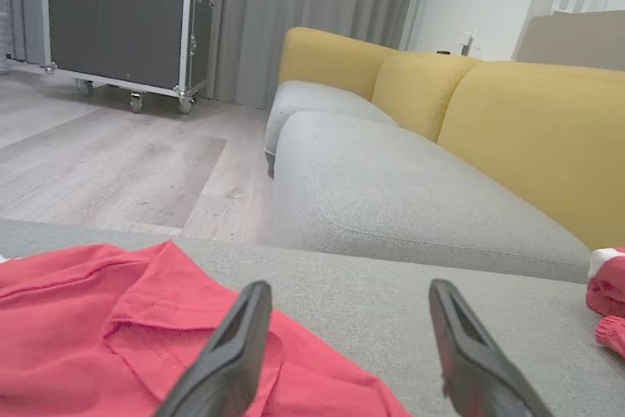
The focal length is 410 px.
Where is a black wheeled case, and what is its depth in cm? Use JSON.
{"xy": [123, 19], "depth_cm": 202.5}
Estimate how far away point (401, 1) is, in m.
3.138
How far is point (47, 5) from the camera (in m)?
1.934
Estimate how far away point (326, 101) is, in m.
1.774
